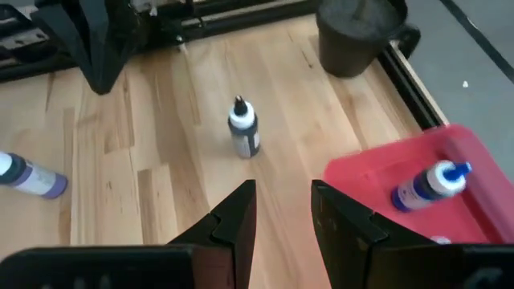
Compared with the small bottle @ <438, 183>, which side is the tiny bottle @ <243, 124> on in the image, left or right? Left.
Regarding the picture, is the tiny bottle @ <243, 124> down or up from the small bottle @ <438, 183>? Up.
